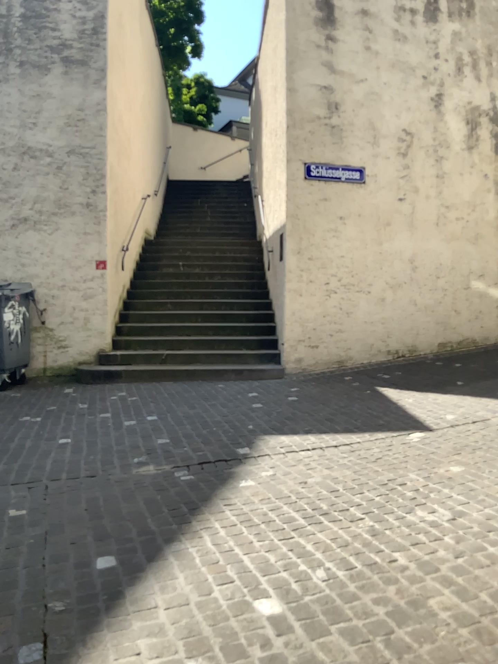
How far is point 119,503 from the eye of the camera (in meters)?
3.21

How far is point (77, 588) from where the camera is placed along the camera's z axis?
7.34 ft

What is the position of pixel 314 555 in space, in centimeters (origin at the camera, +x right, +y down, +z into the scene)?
(29, 102, 249)

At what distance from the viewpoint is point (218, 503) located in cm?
318

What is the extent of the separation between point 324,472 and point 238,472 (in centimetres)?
58

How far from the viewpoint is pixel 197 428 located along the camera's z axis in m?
4.99

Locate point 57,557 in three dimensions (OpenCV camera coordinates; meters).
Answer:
(-0.89, 1.05, 2.53)

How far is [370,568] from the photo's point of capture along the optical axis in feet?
7.75

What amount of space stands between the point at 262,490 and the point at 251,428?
5.23ft

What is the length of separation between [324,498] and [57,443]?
247 centimetres

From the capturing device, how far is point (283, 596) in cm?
216

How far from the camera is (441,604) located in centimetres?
209

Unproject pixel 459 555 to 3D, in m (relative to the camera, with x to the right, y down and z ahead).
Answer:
(0.93, 1.00, 2.44)

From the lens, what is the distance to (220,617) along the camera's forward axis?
2.02 m

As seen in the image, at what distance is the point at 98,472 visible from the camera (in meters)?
3.81
